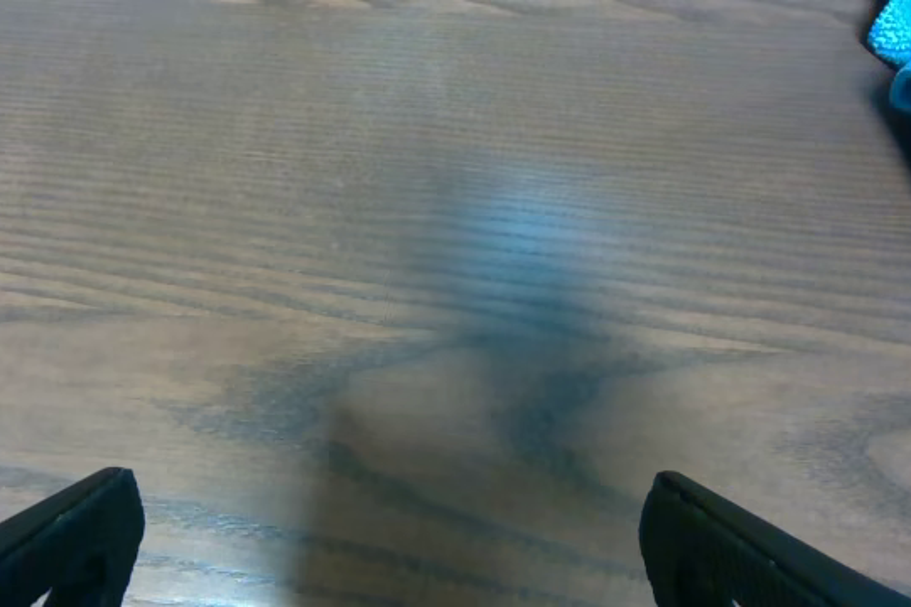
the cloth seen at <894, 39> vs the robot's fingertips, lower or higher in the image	higher
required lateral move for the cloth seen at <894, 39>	right
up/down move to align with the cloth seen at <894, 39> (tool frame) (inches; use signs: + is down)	-2.8
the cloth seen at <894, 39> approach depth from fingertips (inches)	8.7
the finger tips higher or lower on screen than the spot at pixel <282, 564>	higher
